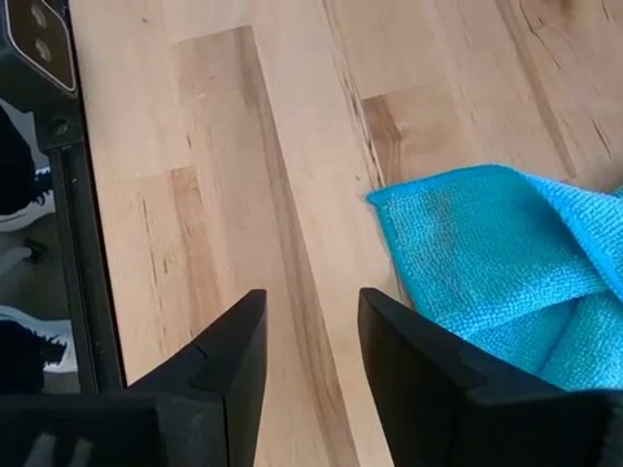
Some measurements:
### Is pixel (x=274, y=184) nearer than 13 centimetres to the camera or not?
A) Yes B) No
B)

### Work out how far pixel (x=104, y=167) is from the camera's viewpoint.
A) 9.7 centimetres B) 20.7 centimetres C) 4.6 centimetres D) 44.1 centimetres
B)

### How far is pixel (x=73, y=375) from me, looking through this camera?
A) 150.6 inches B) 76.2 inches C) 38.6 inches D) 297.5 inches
C)

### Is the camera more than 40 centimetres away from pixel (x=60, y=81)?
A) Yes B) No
B)

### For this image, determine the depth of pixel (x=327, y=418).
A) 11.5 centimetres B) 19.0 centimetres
B)

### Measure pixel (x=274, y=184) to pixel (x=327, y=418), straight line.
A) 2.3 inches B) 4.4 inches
B)

